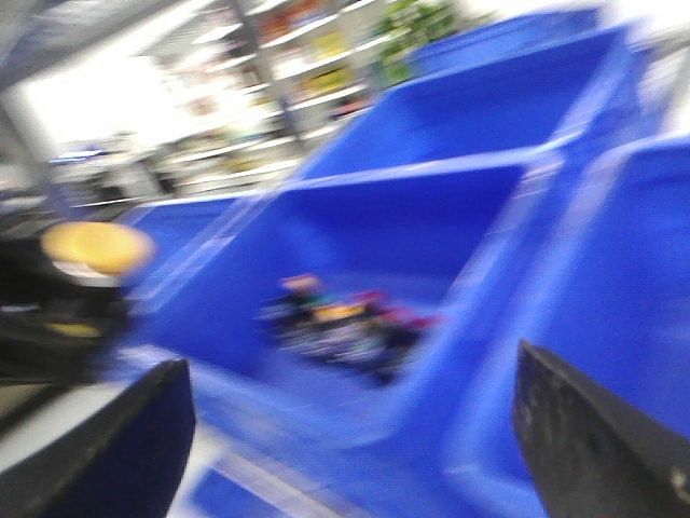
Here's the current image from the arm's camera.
- fingertips to the blue crate @ (x=605, y=294) under 6.3 inches?
A. Yes
B. No
- B
